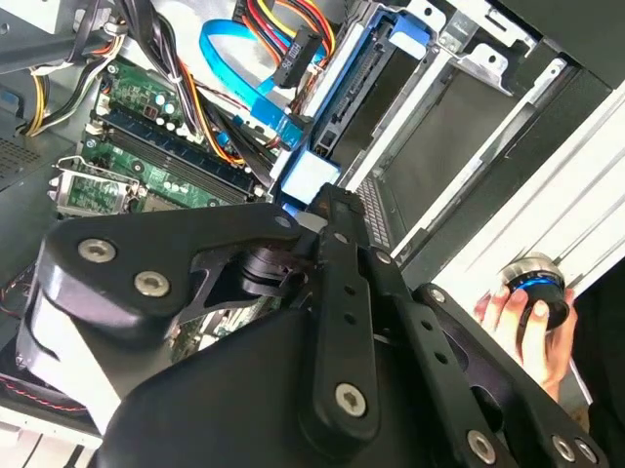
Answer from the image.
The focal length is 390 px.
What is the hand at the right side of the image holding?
A round black and silver device
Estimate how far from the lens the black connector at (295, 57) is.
6.0 in
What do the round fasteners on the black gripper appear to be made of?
They appear to be made of silver-coloured metal.
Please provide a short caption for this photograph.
Robotic gripper inside an open computer case
